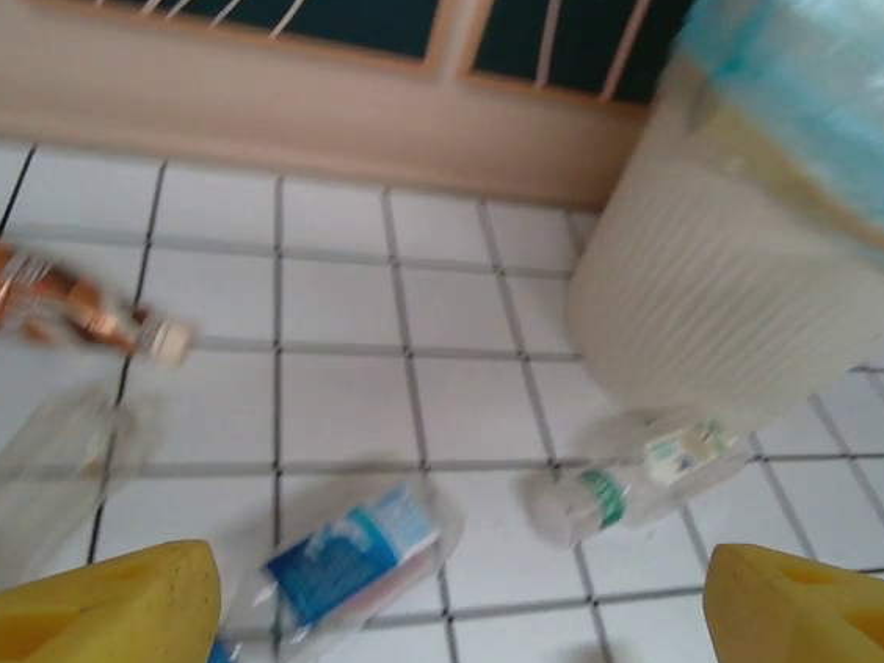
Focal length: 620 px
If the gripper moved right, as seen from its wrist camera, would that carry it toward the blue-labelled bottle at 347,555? no
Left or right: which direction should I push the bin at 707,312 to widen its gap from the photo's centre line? right
